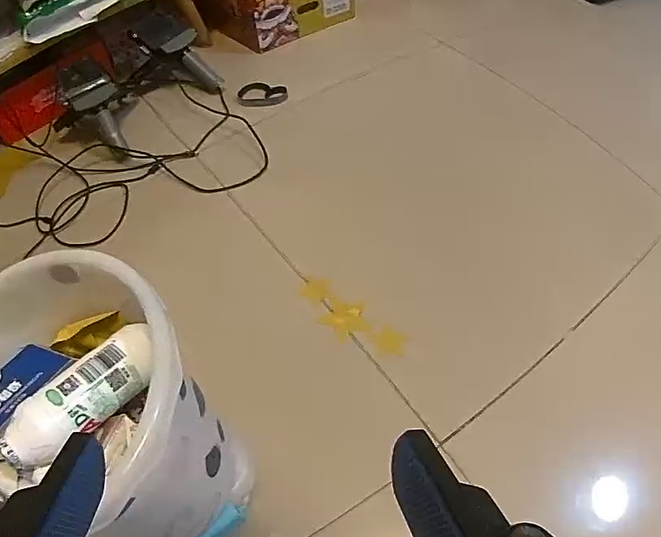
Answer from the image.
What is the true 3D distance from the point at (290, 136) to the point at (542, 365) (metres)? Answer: Approx. 0.550 metres
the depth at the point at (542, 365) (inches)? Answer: Approx. 23.2 inches
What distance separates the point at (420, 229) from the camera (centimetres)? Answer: Approx. 72.1 centimetres
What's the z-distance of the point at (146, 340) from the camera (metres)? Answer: Approx. 0.286 metres
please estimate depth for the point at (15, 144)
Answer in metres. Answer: Approx. 0.894 metres
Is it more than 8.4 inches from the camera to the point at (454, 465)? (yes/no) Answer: Yes
